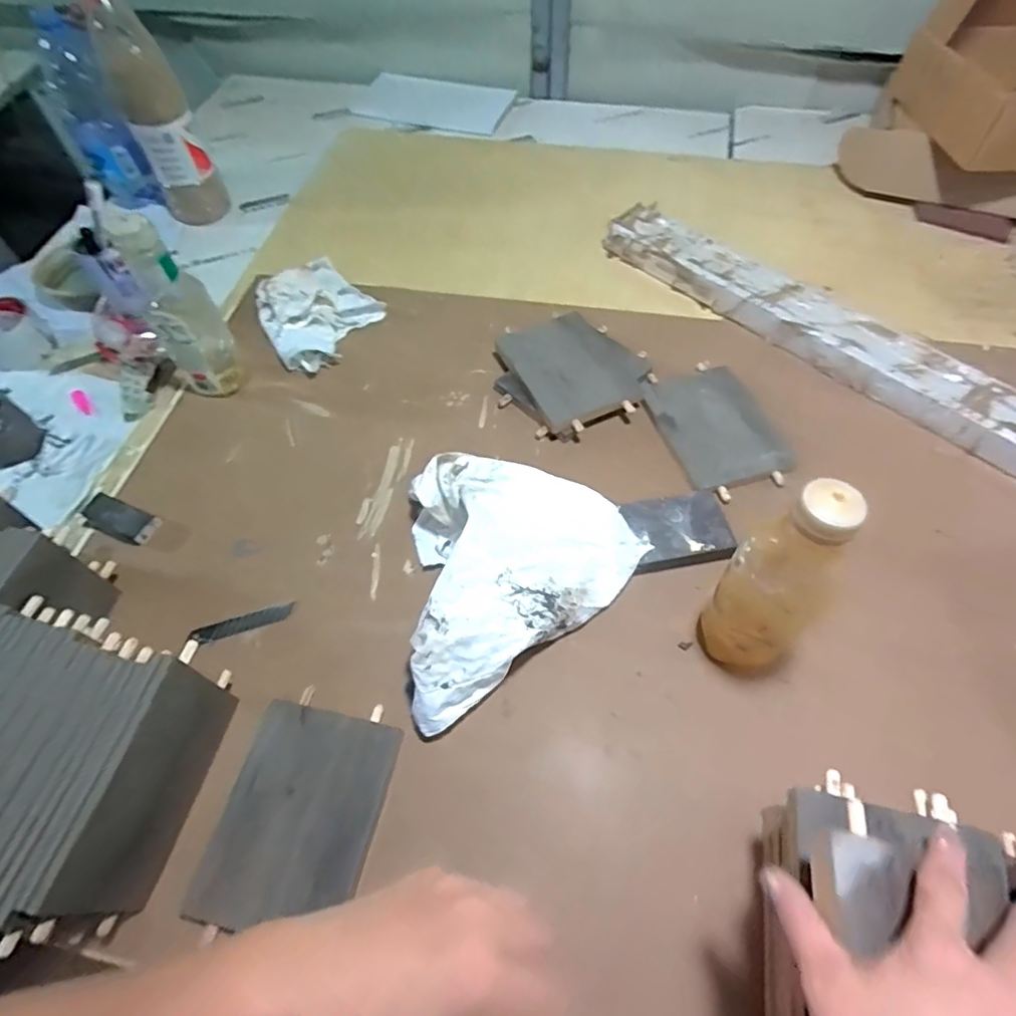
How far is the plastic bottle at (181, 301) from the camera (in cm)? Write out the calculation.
Edges: (119, 207), (228, 396)
Real size ≈ 23.3 cm
Size in the image = √((228 − 119)² + (396 − 207)²) = 218 px
Focal length ≈ 580 px
Depth = focal length × real size ÷ size in the image = 580 × 23.3 ÷ 218 = 62.0 cm
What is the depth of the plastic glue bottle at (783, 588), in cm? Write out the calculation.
Edges: (838, 480), (729, 670)
Real size ≈ 16.6 cm
Size in the image = √((838 − 729)² + (670 − 480)²) = 219 px
Depth = focal length × real size ÷ size in the image = 580 × 16.6 ÷ 219 = 44.0 cm
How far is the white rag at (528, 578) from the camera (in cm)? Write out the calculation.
Edges: (441, 453), (441, 734)
Real size ≈ 25.6 cm
Size in the image = 734 − 453 = 281 px
Depth = focal length × real size ÷ size in the image = 580 × 25.6 ÷ 281 = 52.8 cm
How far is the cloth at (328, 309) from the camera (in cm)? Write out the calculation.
Edges: (287, 370), (371, 295)
Real size ≈ 14.5 cm
Size in the image = √((371 − 287)² + (370 − 295)²) = 113 px
Depth = focal length × real size ÷ size in the image = 580 × 14.5 ÷ 113 = 74.4 cm
